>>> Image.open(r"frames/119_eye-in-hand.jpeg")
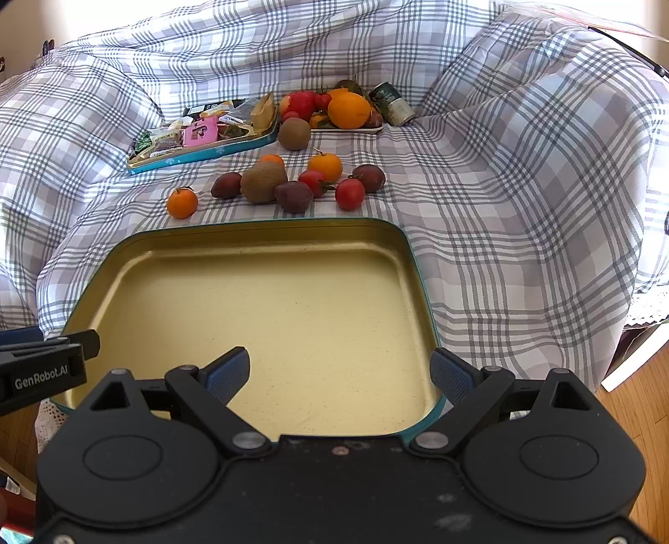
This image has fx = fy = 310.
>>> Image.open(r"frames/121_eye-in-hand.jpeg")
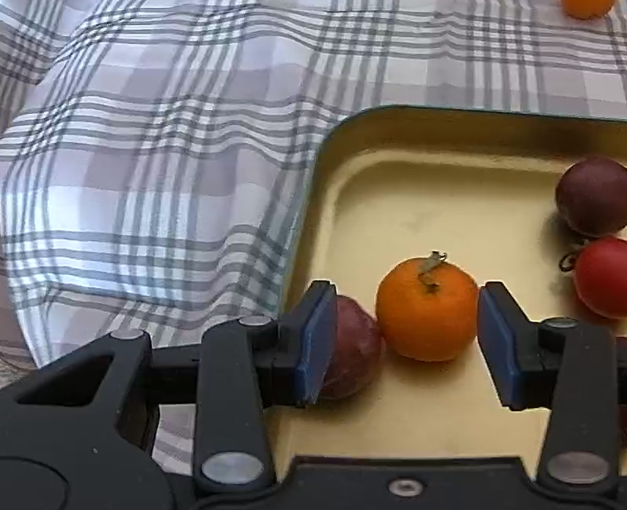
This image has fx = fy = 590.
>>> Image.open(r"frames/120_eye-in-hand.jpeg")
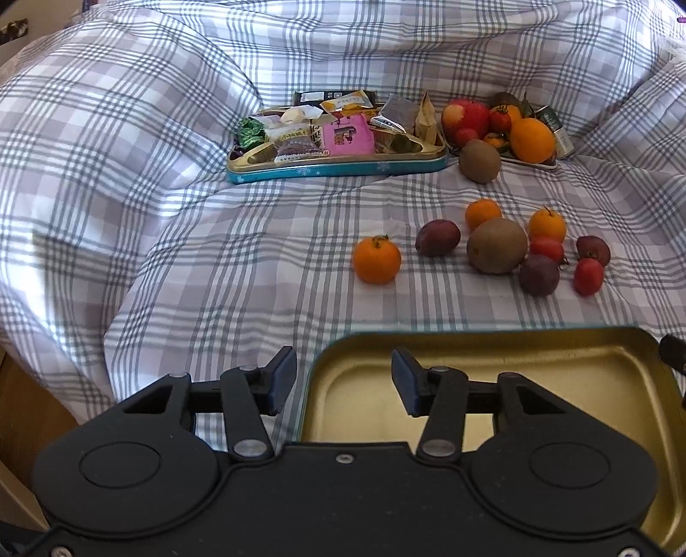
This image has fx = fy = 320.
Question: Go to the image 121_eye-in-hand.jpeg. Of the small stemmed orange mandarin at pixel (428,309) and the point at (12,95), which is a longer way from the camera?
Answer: The point at (12,95)

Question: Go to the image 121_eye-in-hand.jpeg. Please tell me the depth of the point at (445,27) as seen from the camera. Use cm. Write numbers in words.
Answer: Thirty-six centimetres

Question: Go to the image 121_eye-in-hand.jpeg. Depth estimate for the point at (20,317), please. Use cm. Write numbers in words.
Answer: Thirty-four centimetres

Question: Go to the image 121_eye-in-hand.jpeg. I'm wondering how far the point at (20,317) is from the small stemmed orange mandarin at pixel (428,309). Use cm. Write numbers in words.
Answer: Twenty-six centimetres

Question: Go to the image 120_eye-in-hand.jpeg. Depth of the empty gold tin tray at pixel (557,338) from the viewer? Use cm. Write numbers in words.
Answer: Twenty-one centimetres

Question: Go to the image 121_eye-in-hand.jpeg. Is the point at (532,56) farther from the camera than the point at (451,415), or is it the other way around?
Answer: The point at (532,56)

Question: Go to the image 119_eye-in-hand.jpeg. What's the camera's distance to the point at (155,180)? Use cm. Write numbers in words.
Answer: Forty-six centimetres

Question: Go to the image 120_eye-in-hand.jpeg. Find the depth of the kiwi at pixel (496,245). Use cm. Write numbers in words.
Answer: Twenty-six centimetres

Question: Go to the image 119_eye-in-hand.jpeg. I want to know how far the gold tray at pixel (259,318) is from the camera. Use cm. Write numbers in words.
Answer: Twenty-six centimetres

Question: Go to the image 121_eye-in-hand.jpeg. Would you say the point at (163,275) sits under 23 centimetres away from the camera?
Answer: Nope

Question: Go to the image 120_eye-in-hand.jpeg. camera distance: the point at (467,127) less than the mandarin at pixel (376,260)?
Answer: Nope

